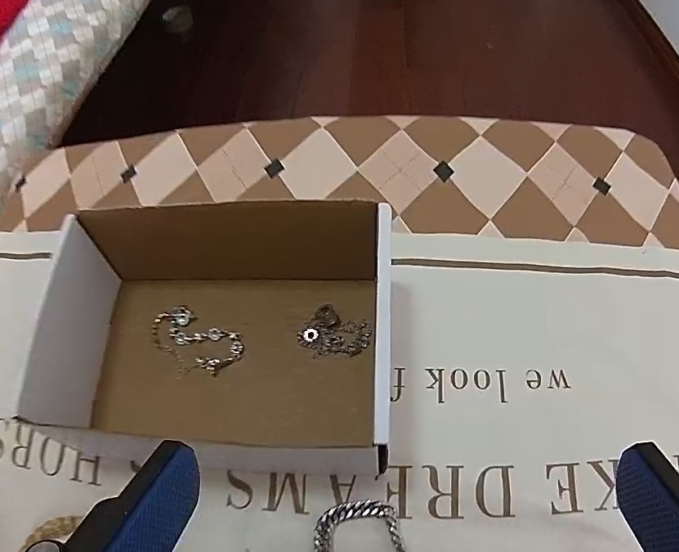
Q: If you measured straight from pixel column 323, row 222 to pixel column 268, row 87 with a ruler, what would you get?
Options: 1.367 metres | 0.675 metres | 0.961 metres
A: 0.961 metres
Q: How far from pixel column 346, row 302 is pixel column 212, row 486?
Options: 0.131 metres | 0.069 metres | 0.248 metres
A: 0.131 metres
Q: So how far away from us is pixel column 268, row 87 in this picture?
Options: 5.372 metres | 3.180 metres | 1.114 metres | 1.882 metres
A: 1.114 metres
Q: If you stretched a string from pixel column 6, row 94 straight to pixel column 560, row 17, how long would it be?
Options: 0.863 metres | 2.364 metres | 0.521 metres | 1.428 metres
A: 1.428 metres
